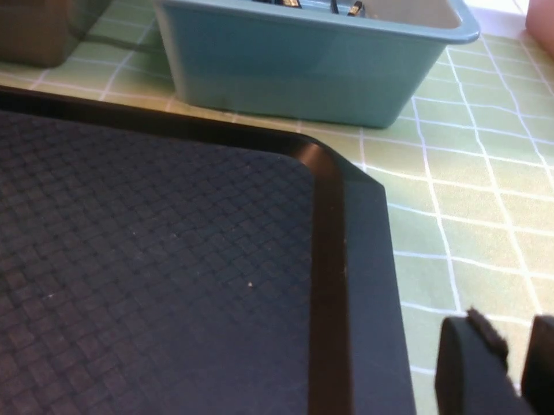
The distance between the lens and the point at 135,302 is 252 mm.
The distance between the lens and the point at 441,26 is 365 mm.
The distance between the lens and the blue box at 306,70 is 352 mm.
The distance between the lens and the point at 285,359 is 236 mm.
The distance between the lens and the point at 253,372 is 230 mm.
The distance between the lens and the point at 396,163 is 366 mm.
